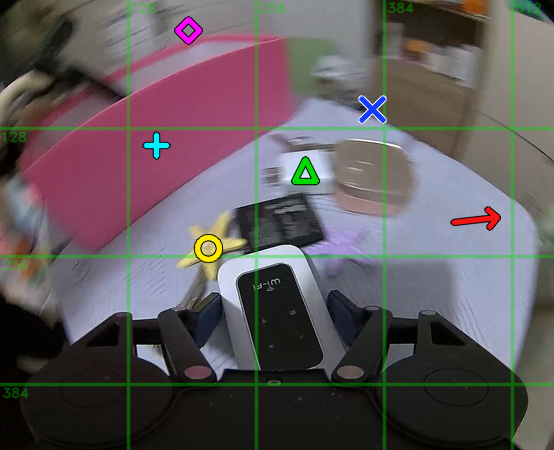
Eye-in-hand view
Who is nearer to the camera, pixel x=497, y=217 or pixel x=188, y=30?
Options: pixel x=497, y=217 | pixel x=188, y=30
pixel x=497, y=217
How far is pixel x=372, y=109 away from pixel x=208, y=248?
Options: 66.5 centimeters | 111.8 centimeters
111.8 centimeters
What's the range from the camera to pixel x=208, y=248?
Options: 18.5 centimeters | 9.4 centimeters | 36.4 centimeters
18.5 centimeters
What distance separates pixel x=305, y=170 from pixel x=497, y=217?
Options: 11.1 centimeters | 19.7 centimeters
19.7 centimeters
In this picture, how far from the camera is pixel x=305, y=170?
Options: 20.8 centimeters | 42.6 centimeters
20.8 centimeters
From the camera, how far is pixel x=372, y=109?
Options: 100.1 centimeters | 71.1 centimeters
100.1 centimeters
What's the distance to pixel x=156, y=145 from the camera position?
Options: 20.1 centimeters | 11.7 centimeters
20.1 centimeters
